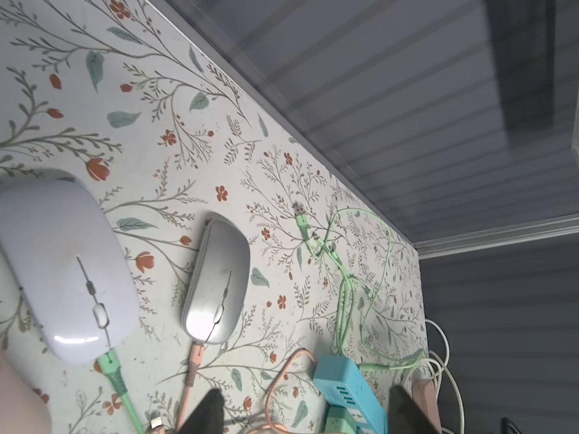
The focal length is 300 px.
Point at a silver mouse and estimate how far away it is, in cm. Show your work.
Pixel: (216, 279)
Endpoints: (191, 274), (246, 289)
Size in the image = sqrt((246 - 191)**2 + (289 - 274)**2) = 57 px
True size ~ 5.5 cm
Distance from the camera = focal length * true size / size in the image = 300 * 5.5 / 57 = 28.9 cm
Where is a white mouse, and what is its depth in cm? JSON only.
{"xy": [62, 266], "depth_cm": 17.9}
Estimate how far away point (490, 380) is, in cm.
74.7
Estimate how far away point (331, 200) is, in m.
0.519
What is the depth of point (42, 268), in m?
0.172
